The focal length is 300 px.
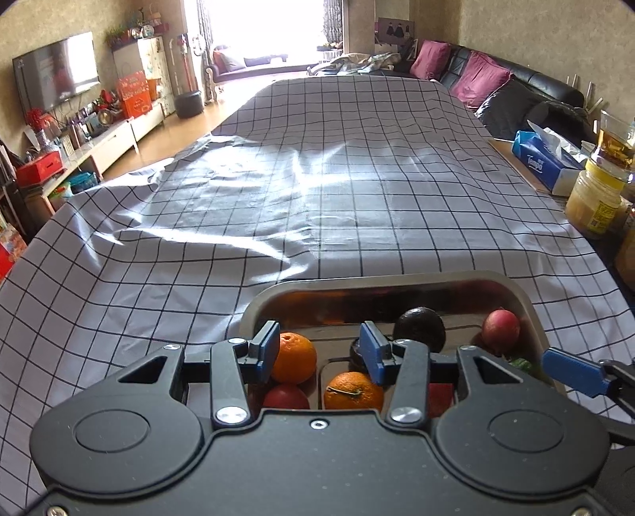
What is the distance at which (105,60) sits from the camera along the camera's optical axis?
2.289 metres

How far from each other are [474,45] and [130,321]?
3.409 m

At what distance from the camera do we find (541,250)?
297 mm

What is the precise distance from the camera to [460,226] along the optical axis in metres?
0.322

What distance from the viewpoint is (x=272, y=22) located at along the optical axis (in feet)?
10.253

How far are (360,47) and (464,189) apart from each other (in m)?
3.760

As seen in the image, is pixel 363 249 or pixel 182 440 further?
pixel 363 249

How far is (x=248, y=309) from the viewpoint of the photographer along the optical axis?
23.1 cm

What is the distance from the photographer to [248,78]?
353.6 cm

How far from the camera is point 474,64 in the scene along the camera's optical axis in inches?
67.86

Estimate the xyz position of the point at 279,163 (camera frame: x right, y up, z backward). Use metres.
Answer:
(-0.071, 0.160, -0.475)

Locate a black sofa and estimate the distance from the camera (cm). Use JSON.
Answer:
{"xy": [528, 95], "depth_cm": 62.1}

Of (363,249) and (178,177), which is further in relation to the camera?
(178,177)

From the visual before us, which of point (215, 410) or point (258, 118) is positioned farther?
point (258, 118)

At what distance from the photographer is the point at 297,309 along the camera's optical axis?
0.245 metres

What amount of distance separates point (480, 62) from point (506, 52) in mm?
399

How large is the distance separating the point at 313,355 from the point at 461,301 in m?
0.141

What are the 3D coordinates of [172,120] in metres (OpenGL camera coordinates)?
(-1.939, 1.805, -3.214)
